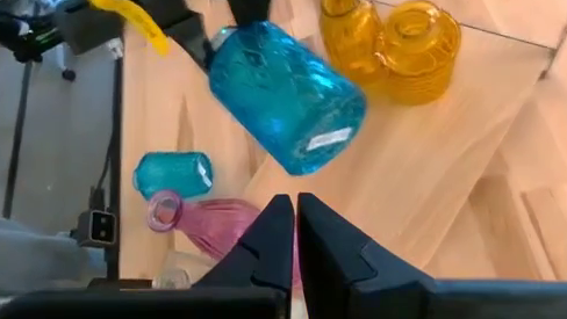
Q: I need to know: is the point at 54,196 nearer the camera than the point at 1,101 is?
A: yes
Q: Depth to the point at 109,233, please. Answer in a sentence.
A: That's 51.5 cm.
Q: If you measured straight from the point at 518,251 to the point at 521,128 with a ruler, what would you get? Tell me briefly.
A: About 12.3 cm.
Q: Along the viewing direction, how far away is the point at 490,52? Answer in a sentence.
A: I'd say 38.4 cm.
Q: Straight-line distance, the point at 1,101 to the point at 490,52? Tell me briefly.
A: Approximately 274.2 cm.
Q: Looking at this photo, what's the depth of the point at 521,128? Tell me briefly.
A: Around 39.6 cm.
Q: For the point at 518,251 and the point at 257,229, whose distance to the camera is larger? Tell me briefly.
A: Probably the point at 518,251.
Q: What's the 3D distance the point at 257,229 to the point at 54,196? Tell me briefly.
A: Straight line: 205.1 cm.
